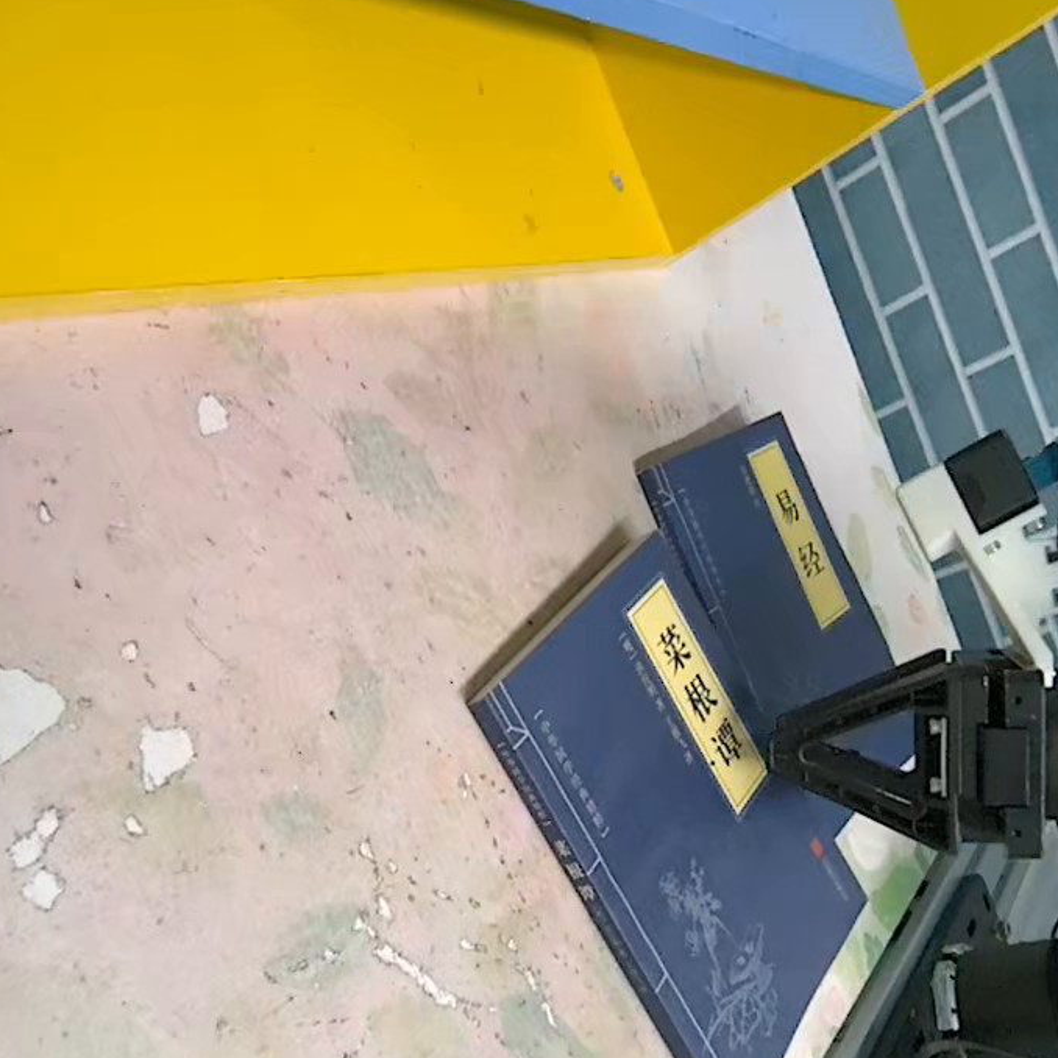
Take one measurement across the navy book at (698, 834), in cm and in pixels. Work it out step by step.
Actual size ≈ 18.7 cm
Opposite edges: (565, 607), (804, 1012)
Size in the image = sqrt((804 - 565)^2 + (1012 - 607)^2) = 470 px
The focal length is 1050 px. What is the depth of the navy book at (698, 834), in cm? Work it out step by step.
Depth = focal length * actual size / size in the image = 1050 * 18.7 / 470 = 41.8 cm
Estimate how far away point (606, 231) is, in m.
0.480
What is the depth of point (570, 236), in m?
0.455
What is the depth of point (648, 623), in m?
0.421
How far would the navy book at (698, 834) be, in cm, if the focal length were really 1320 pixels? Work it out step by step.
Depth = focal length * actual size / size in the image = 1320 * 18.7 / 470 = 52.5 cm
